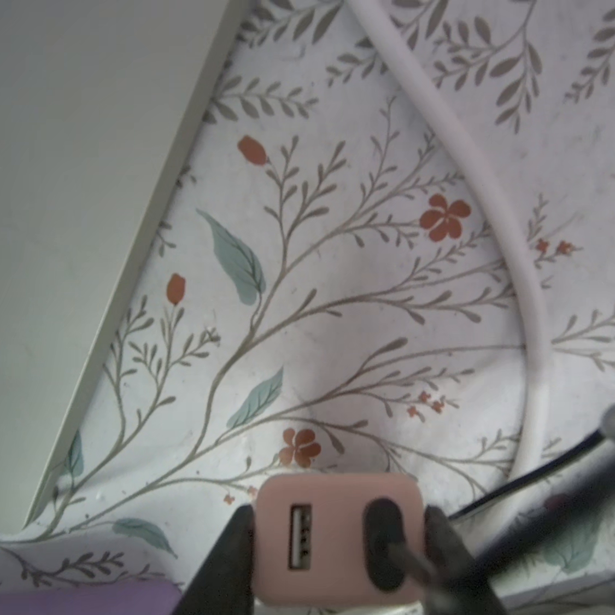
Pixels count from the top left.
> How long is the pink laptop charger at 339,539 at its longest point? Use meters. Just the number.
0.038
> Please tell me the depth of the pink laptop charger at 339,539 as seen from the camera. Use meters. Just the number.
0.082
